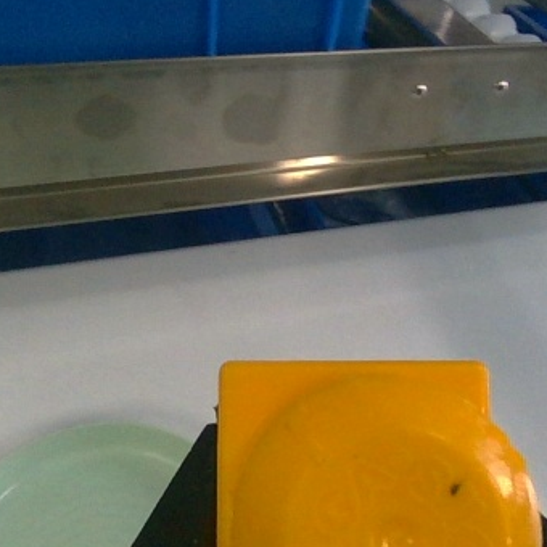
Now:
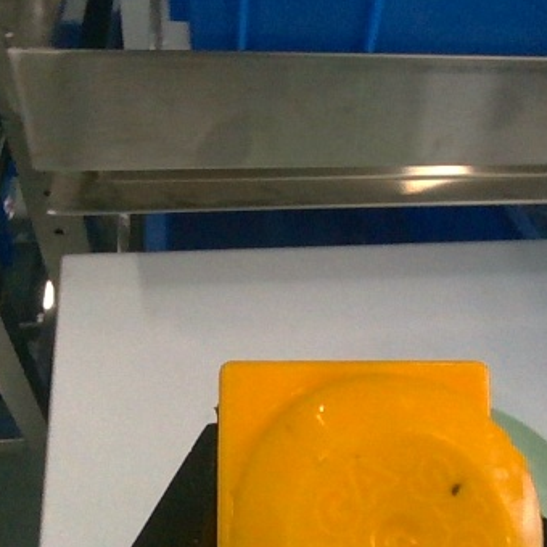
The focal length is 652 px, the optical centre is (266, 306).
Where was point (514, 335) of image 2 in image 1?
[223, 342]
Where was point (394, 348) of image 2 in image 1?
[90, 371]
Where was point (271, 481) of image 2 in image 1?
moved
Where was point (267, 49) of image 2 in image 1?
out of view
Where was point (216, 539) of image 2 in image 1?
on the gripper
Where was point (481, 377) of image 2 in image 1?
on the gripper
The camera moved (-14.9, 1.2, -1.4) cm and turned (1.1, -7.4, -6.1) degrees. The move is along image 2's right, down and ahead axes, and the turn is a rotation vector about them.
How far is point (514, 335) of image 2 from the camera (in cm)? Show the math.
In image 1: (223, 342)
Lens distortion: small
With the camera's turn undone = (223, 342) rotated by (-1.1, 7.4, 6.1) degrees = (303, 354)
Shift in x = 303 − 514 = -211 px
Pixels from centre = 303 − 266 = 37 px
Depth = (focal length × move right − pixels from centre × move ahead) / shift = (652 × (-14.9) − 37 × (-1.4)) / (-211) = (-9714.8 − (-51.8)) / (-211) = -9663 / (-211) = 45.8 cm
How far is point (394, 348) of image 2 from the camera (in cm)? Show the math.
In image 1: (90, 371)
Lens distortion: small
With the camera's turn undone = (90, 371) rotated by (-1.1, 7.4, 6.1) degrees = (171, 368)
Shift in x = 171 − 394 = -223 px
Pixels from centre = 171 − 266 = -95 px
Depth = (focal length × move right − pixels from centre × move ahead) / shift = (652 × (-14.9) − (-95) × (-1.4)) / (-223) = (-9714.8 − 133) / (-223) = -9847.8 / (-223) = 44.2 cm
